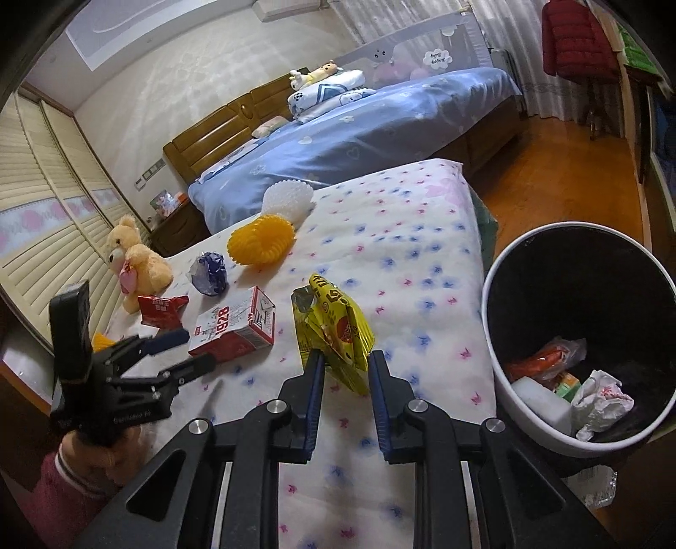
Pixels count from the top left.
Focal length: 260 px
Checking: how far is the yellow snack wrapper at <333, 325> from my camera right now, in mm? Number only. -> 122
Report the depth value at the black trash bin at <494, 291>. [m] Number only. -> 0.181
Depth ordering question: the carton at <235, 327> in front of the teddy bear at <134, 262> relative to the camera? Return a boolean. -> true
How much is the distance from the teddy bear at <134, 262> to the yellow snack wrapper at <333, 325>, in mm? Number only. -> 567
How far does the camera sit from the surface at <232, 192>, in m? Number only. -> 0.593
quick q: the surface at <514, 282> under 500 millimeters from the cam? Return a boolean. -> true
